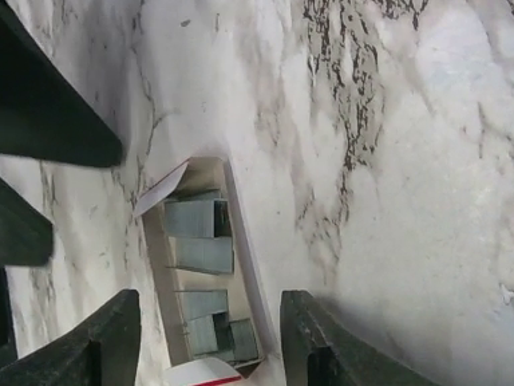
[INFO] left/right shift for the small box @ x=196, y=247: 0.7 centimeters to the left
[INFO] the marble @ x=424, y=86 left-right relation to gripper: right
